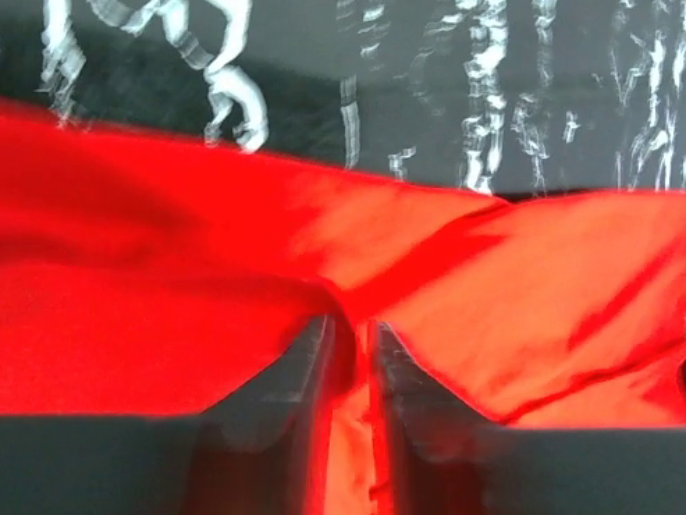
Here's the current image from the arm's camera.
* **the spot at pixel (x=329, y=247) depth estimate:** 8.3 in.
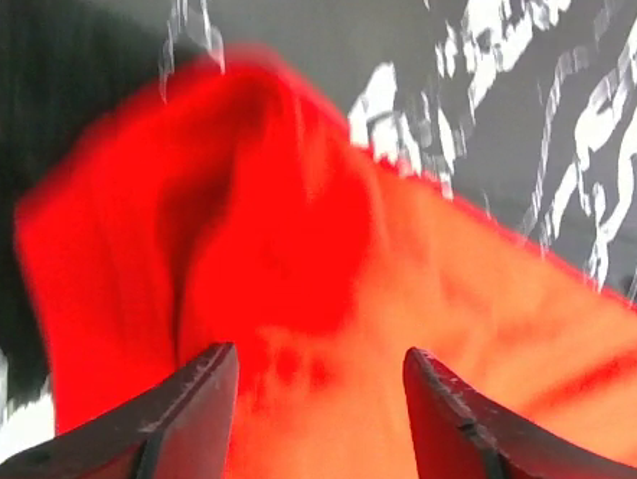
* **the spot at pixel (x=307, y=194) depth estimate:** 6.1 in.
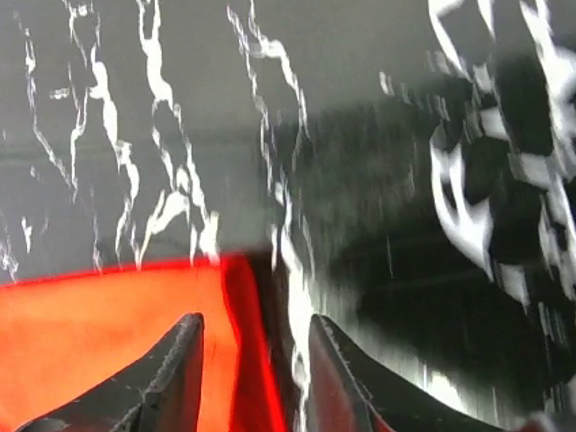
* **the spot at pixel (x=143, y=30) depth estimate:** 7.4 in.
